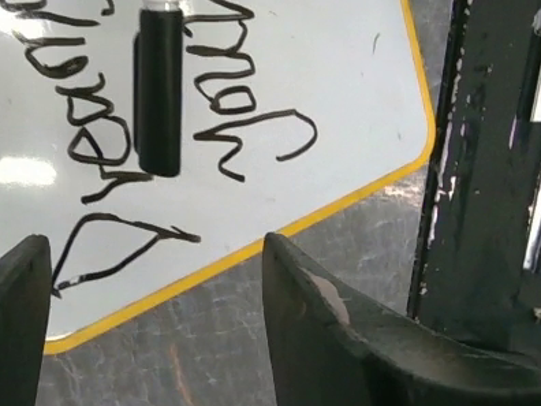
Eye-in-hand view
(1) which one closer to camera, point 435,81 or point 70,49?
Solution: point 70,49
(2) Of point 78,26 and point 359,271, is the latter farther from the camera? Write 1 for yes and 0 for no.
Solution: 1
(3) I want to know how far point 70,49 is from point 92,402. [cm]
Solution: about 33.2 centimetres
